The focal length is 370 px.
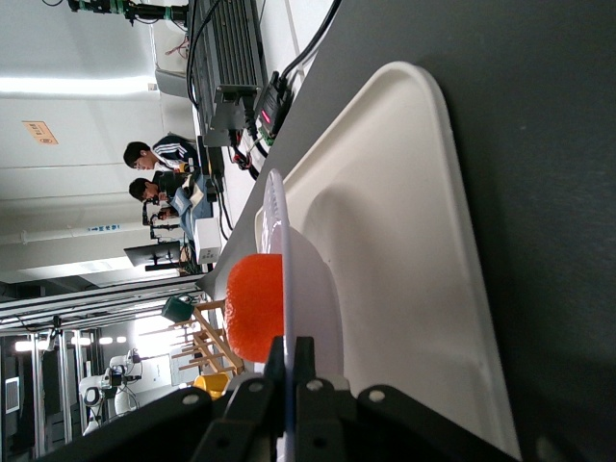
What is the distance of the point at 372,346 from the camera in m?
0.236

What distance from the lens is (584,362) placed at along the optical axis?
0.112 m

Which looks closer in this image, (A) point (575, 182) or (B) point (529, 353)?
(A) point (575, 182)

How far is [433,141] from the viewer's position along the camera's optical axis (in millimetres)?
161

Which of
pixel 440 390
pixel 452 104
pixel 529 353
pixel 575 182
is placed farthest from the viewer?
pixel 440 390

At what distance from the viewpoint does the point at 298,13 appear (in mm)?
325

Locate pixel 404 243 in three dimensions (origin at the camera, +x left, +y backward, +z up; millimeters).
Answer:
(-48, -191, -6)

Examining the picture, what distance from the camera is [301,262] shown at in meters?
0.181

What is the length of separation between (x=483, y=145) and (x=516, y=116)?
0.017 metres

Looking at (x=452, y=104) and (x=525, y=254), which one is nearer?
(x=525, y=254)

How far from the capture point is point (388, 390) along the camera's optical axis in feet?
0.368

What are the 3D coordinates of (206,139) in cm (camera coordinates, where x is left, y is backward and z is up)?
(17.4, -61.7, 15.5)

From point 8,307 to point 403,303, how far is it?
1472mm

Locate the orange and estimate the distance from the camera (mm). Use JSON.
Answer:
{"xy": [255, 306], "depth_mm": 204}

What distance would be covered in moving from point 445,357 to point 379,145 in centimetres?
11.2

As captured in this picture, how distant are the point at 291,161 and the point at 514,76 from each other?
0.846 feet

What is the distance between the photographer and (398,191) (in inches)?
7.48

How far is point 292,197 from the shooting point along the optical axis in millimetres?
355
